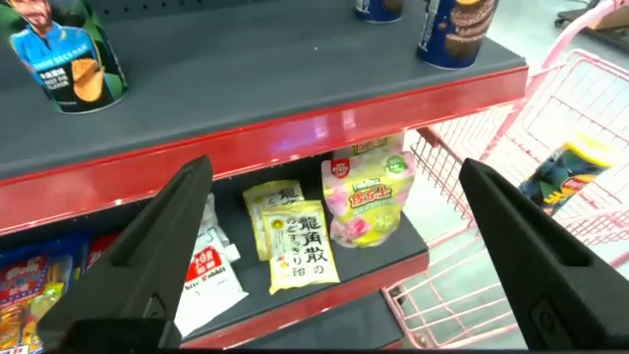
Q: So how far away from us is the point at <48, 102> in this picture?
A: That's 30.6 cm.
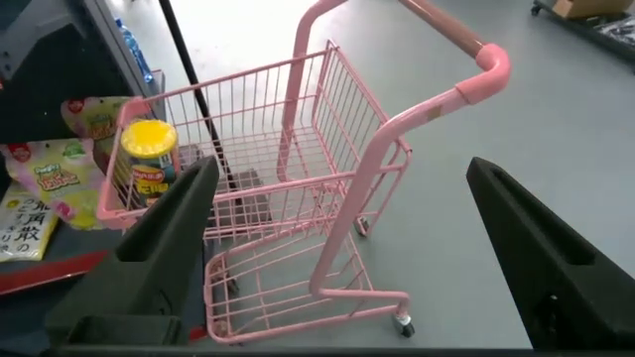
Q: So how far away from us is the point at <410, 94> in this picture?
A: That's 195.6 cm.
